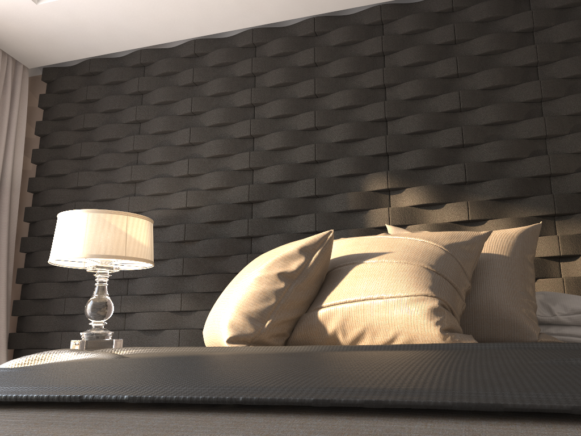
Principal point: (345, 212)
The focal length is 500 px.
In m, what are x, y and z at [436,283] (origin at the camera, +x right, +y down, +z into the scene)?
(0.27, 0.21, 1.47)

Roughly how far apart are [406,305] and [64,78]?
10.2 ft

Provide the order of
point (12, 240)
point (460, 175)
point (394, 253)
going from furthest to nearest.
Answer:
point (12, 240), point (460, 175), point (394, 253)

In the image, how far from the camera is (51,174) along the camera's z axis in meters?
3.25

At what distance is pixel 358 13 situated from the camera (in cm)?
292

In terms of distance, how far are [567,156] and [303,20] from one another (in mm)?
1692

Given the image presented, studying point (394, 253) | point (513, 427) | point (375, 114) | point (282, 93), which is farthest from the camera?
point (282, 93)

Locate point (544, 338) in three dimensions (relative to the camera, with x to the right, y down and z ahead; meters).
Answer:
(0.65, 0.41, 1.63)

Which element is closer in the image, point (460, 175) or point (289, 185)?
point (460, 175)

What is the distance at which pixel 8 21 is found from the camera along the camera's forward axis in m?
2.96

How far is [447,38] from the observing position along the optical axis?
8.89 ft

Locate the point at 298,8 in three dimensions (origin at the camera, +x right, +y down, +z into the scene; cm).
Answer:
(-27, -119, 290)

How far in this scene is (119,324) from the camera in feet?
9.59

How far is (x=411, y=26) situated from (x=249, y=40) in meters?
1.00

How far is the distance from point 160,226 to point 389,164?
4.59ft

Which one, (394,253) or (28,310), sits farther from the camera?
(28,310)

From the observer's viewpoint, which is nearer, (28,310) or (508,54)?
(508,54)

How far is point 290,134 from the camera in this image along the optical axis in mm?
2843

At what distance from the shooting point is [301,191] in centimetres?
276

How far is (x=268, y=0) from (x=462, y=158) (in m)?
1.41

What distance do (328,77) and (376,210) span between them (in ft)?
2.77

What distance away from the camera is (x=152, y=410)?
631 millimetres

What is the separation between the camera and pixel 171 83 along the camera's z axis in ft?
10.5
